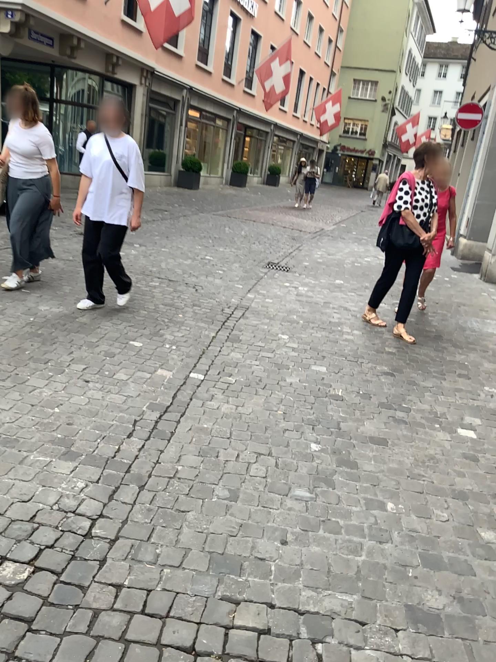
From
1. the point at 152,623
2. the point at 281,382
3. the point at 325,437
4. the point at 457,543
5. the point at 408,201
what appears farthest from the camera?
the point at 408,201

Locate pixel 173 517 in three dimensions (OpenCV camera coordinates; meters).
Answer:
(-0.28, 0.74, 2.09)

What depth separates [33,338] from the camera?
3.66 metres

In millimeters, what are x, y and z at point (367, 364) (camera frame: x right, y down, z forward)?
(901, 307, 4125)

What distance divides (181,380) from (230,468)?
40.7 inches

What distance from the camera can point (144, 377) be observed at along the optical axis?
3.36 metres

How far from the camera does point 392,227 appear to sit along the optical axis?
491 centimetres

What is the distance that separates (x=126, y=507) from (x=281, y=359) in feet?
6.83

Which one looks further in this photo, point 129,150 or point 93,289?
point 93,289

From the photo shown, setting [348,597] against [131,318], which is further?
[131,318]

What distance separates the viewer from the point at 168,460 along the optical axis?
2.49 metres

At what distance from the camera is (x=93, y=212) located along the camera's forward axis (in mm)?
4246

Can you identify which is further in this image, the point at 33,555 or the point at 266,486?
the point at 266,486

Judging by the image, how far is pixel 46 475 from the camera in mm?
2225

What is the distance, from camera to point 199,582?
1777 mm

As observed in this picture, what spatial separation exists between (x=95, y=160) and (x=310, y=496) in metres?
3.06

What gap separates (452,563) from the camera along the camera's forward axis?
2.02m

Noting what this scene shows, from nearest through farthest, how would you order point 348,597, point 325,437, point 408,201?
point 348,597, point 325,437, point 408,201

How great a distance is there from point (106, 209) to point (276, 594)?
128 inches

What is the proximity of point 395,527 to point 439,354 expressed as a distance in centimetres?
273

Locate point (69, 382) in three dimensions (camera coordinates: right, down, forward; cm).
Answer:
(-100, 33, 310)

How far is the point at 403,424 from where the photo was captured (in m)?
3.16

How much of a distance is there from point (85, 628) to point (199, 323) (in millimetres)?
3175
